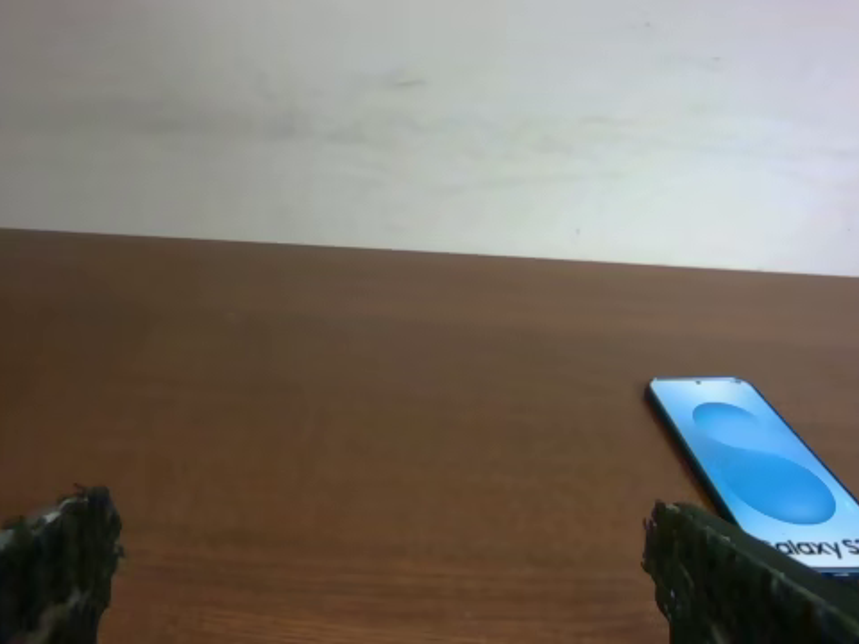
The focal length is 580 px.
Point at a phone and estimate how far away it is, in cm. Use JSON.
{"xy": [772, 485], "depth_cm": 32.9}
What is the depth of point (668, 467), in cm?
35.1
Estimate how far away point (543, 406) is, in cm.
40.1
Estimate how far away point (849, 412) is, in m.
0.40
